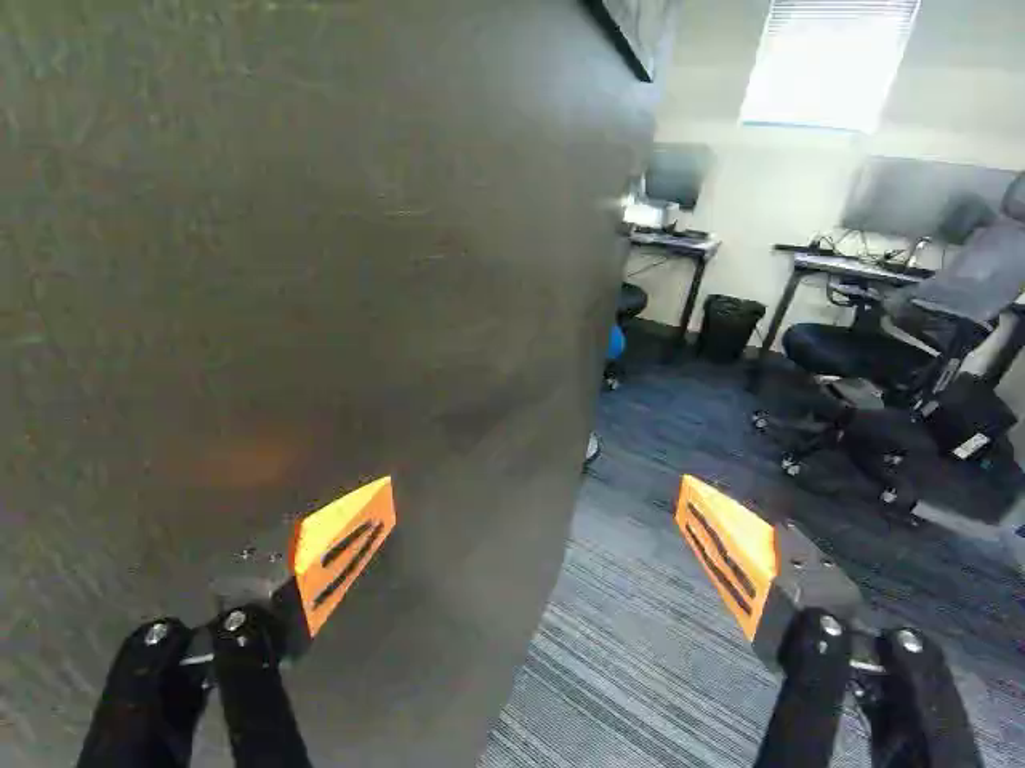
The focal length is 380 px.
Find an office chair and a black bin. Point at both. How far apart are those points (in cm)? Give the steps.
Office chair: pixel (865, 351), depth ≈ 146.2 cm
Black bin: pixel (731, 327), depth ≈ 256.1 cm
Difference across the image ≈ 30.7 cm
Depth difference = 256.1 - 146.2 = 109.9 cm
Straight-line distance = √(difference across the image² + depth difference²) = √(30.7² + 109.9²) = 114.1 cm
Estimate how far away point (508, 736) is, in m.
0.789
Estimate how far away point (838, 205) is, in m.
2.190
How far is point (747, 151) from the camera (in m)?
2.330
